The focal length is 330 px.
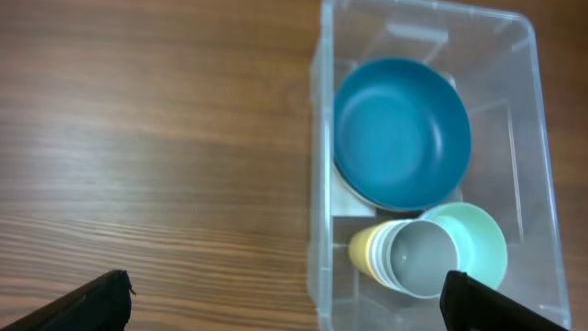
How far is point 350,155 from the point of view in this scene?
45.5cm

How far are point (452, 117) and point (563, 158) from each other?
0.823ft

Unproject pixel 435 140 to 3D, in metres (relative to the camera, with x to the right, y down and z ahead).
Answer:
(0.206, -0.036, 0.475)

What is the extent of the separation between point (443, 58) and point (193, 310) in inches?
19.54

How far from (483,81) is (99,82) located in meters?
0.537

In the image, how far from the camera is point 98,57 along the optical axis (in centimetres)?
44.2

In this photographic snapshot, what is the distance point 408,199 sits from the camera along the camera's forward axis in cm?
44.3

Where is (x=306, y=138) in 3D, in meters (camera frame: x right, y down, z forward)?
(0.018, -0.039, 0.471)

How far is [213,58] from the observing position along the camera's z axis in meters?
0.472

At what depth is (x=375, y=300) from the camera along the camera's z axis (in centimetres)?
43.9

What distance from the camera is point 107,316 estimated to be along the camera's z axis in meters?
0.082

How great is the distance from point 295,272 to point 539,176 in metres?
0.324

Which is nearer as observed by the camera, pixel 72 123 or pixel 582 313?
pixel 72 123

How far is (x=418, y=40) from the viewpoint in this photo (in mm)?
453

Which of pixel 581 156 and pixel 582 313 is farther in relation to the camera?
pixel 581 156

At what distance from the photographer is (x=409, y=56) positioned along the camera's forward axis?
481mm

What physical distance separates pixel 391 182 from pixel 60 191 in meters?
0.437

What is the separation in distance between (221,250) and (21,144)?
0.286m

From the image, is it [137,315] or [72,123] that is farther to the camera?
[72,123]

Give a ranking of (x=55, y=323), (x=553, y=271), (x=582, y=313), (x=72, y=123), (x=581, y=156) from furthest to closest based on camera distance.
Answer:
(x=581, y=156) > (x=582, y=313) > (x=72, y=123) > (x=553, y=271) > (x=55, y=323)

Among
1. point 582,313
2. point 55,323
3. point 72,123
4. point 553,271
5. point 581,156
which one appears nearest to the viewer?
point 55,323

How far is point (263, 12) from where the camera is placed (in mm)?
503

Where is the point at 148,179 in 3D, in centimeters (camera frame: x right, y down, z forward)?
(-19.0, 1.8, 42.1)
